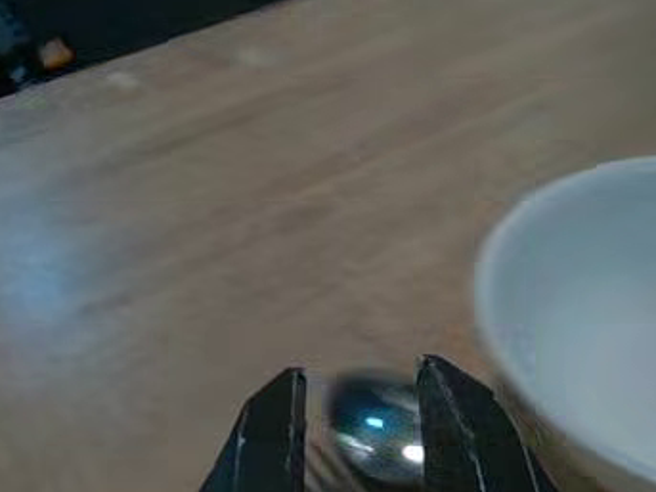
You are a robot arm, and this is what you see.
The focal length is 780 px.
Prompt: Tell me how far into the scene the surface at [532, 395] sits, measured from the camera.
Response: 7.5 inches.

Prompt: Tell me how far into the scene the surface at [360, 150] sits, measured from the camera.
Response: 15.6 inches.

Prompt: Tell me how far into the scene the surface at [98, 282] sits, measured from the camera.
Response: 12.9 inches.

